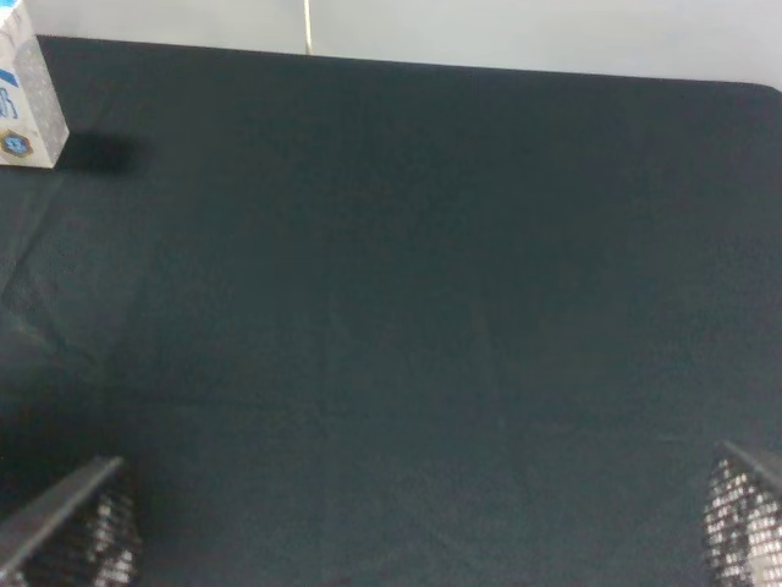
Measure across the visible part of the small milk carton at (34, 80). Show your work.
True span ≈ 8.6 cm
Edge pixels: (34, 33), (34, 166)
Span in the image = 166 - 33 = 133 px
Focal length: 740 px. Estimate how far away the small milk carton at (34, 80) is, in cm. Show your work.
Depth = focal length · true span / span in the image = 740 · 8.6 / 133 = 47.8 cm
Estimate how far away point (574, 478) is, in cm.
37.9
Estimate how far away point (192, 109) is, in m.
0.565
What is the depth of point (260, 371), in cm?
41.2
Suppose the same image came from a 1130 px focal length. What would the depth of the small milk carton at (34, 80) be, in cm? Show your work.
Depth = focal length · true span / span in the image = 1130 · 8.6 / 133 = 73.1 cm
